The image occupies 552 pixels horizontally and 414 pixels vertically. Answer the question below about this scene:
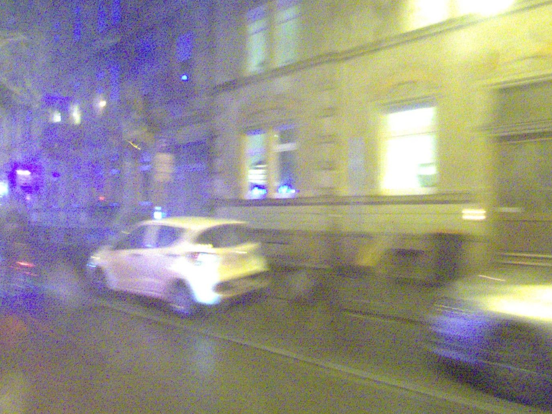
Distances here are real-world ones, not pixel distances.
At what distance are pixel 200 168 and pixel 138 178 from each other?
357 cm

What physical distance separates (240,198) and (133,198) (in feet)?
18.9

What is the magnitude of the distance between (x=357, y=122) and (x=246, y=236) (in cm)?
432

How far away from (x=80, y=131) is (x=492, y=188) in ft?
54.3

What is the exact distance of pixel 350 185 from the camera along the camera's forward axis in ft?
31.3

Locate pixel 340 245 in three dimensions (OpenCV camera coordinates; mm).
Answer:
(1511, 888, 9581)

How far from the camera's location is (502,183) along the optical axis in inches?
309

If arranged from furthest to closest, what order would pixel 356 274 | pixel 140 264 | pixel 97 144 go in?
pixel 97 144
pixel 356 274
pixel 140 264

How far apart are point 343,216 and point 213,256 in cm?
446

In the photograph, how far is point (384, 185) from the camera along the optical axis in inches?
363

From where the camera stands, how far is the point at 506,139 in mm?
7825

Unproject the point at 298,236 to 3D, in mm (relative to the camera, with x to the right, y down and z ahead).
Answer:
(556, 721, 10119)

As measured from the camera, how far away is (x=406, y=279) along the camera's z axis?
8.56 metres

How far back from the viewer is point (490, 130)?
783 cm

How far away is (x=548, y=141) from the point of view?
24.5 feet

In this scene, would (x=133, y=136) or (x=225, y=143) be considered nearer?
(x=225, y=143)

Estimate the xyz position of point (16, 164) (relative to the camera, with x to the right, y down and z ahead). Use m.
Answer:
(-14.99, -2.37, 22.38)

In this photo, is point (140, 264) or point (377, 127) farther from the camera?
point (377, 127)

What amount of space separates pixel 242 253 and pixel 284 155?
473cm

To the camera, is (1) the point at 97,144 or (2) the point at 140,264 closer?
(2) the point at 140,264

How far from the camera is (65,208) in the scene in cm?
1851

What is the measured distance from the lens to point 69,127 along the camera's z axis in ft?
57.1

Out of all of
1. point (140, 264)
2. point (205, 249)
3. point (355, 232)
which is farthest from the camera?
point (355, 232)
